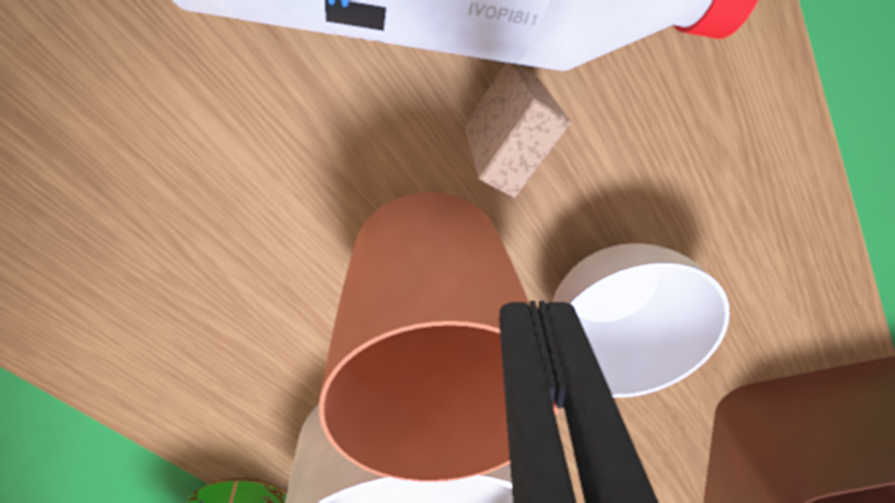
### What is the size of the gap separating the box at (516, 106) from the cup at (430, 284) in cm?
2.6

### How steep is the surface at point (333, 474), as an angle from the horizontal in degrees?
90

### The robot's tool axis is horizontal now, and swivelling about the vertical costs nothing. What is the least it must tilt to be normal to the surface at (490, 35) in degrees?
48

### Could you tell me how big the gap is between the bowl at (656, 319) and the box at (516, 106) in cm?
6.1

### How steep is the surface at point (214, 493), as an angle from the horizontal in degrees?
90

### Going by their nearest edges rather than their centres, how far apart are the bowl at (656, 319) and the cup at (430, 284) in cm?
1.6

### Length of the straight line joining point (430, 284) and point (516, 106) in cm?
6.7

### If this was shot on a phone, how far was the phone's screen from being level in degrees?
34

